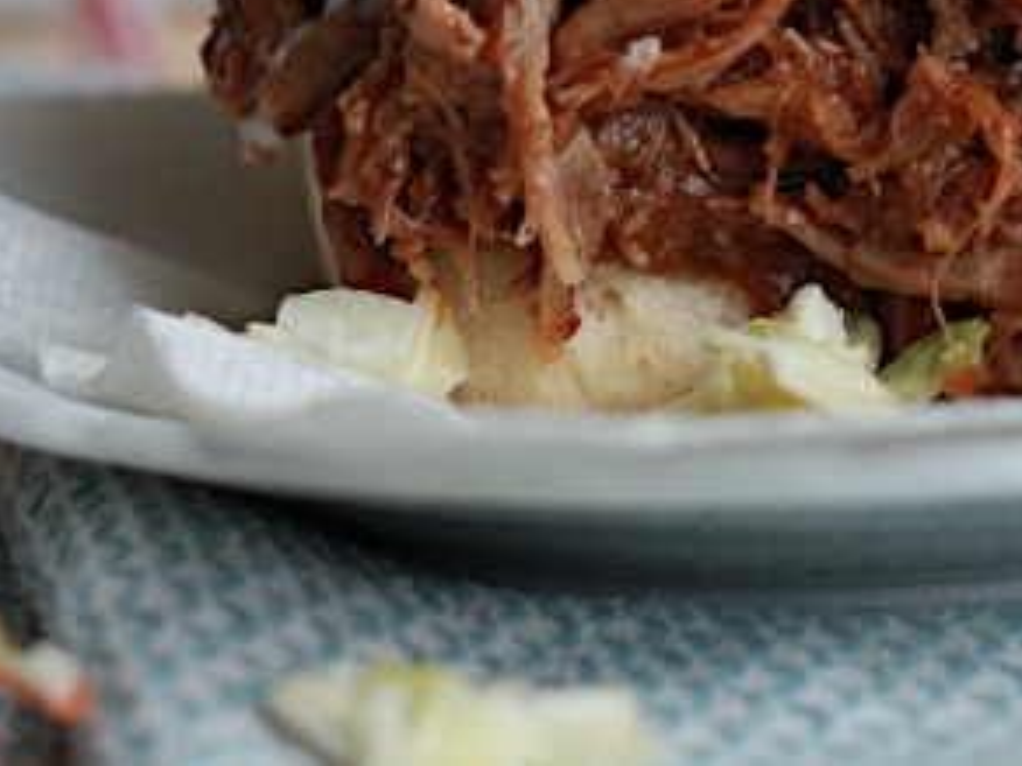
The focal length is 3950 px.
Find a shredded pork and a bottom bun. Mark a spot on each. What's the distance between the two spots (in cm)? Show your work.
Shredded pork: pixel (824, 82), depth ≈ 36.4 cm
Bottom bun: pixel (603, 348), depth ≈ 37.3 cm
Offset across the image ≈ 3.2 cm
Depth offset = 37.3 - 36.4 = 0.9 cm
Total distance = √(offset across the image² + depth offset²) = √(3.2² + 0.9²) = 3.3 cm
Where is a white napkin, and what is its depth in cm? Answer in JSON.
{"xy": [96, 239], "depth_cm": 41.5}
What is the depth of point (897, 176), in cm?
36.2
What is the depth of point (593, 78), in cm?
36.1
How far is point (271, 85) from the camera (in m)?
0.390
